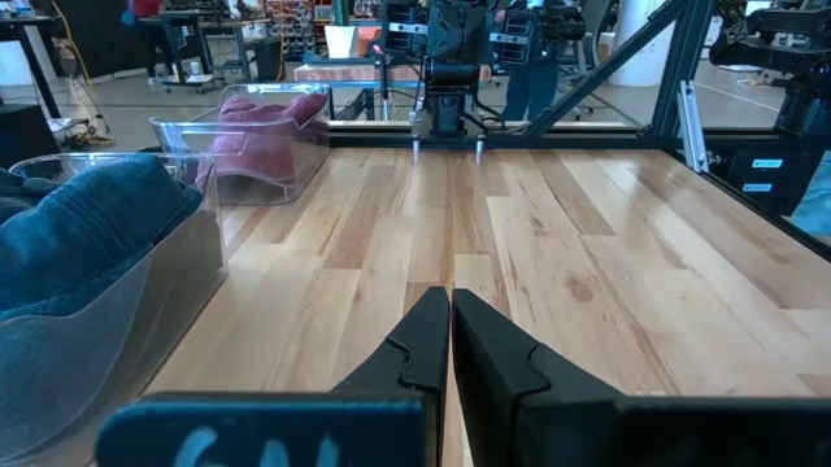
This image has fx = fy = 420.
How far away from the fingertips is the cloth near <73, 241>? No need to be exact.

24 centimeters from the fingertips.

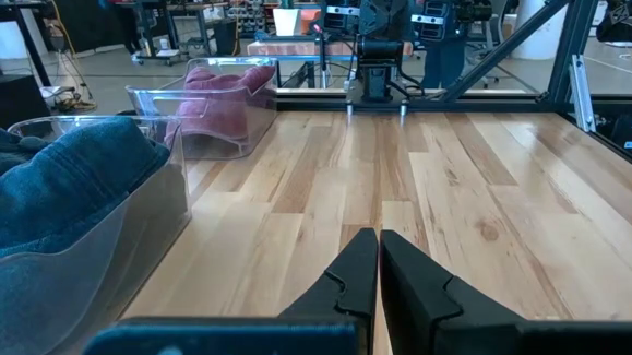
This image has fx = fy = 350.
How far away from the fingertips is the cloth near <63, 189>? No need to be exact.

24 centimeters from the fingertips.

